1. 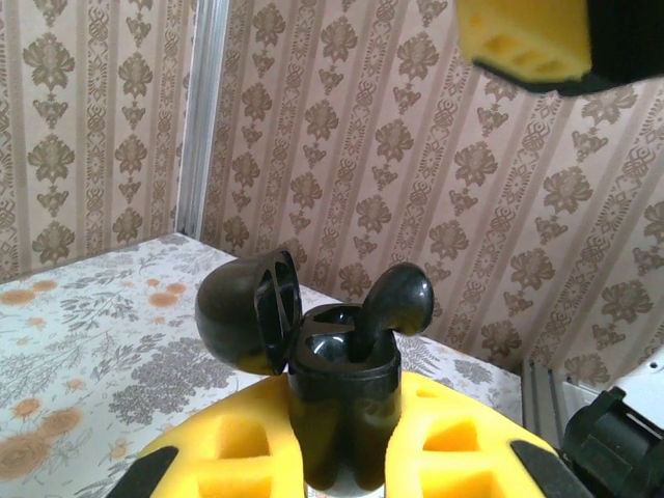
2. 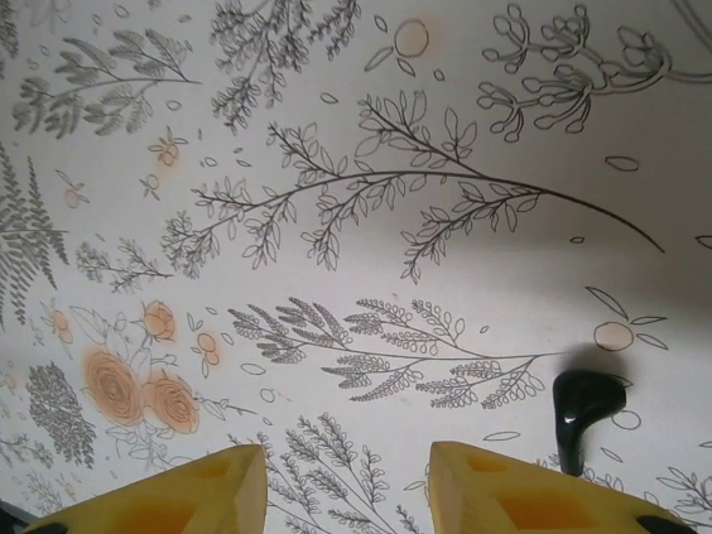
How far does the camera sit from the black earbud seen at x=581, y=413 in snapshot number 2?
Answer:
Looks like 12.0 centimeters.
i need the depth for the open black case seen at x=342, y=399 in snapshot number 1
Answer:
Around 7.6 centimeters.
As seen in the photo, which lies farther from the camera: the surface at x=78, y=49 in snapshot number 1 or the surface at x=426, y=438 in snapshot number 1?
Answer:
The surface at x=78, y=49 in snapshot number 1, it's more distant.
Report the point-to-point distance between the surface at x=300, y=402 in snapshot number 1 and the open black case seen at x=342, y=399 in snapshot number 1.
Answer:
Around 0.9 centimeters.
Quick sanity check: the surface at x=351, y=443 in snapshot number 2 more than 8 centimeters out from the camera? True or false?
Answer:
True.
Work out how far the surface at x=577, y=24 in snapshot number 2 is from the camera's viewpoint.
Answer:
It's 10.9 centimeters away.
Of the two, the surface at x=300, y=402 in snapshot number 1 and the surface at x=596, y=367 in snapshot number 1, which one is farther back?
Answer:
The surface at x=596, y=367 in snapshot number 1 is further.
